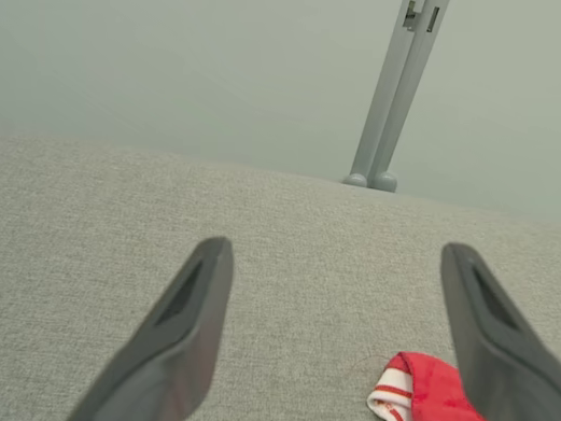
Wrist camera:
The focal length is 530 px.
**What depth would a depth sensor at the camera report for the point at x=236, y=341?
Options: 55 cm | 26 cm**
26 cm

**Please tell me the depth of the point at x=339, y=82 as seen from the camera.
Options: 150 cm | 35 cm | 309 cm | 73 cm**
73 cm

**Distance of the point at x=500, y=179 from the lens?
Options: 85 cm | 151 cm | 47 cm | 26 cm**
85 cm

